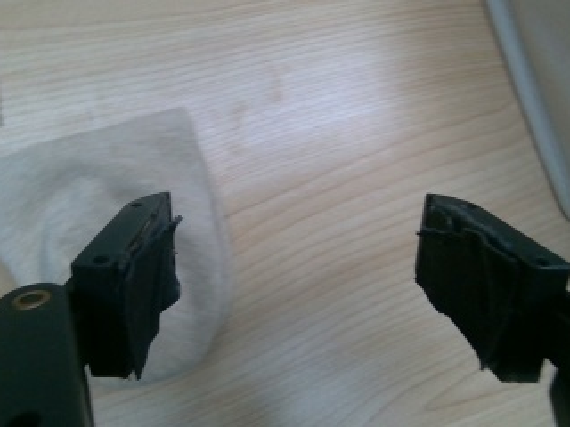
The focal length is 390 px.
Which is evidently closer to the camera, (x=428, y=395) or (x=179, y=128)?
(x=179, y=128)

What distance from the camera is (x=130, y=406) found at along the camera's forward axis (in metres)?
0.16

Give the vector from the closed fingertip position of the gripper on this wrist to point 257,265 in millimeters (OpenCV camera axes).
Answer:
(-14, 16, 60)

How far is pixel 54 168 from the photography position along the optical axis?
0.450ft

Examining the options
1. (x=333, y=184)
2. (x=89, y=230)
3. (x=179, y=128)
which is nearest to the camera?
(x=89, y=230)

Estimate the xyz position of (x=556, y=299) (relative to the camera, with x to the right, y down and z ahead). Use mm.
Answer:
(49, 16, 73)

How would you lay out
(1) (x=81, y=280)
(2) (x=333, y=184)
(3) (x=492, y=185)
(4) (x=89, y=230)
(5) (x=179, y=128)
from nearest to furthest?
1. (1) (x=81, y=280)
2. (4) (x=89, y=230)
3. (5) (x=179, y=128)
4. (2) (x=333, y=184)
5. (3) (x=492, y=185)

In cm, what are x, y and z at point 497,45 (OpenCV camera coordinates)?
(11.2, -8.9, 21.1)

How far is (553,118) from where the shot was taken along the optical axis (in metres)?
0.20

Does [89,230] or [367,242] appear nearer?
[89,230]

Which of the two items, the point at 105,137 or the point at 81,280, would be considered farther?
the point at 105,137

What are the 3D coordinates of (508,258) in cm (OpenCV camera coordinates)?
(4.2, 0.9, 7.5)

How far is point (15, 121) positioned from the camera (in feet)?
0.50

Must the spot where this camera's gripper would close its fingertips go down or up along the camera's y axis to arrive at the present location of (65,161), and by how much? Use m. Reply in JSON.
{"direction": "up", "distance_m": 0.027}

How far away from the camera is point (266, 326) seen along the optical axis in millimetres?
174

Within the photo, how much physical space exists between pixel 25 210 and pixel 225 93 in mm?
96

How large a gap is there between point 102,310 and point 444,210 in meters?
0.08

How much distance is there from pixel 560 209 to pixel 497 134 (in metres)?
0.05

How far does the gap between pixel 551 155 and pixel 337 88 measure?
11.8cm

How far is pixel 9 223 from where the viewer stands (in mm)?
139

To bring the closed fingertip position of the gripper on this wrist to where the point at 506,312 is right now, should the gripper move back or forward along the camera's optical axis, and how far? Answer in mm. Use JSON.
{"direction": "back", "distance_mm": 38}

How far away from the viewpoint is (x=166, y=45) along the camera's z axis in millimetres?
168

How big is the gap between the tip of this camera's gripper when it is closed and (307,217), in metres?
0.07

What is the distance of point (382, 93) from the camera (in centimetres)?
19.3

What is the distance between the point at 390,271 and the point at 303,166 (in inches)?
2.59

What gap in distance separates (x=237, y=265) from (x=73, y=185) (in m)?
0.07

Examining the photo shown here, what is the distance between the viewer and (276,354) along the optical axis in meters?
0.17
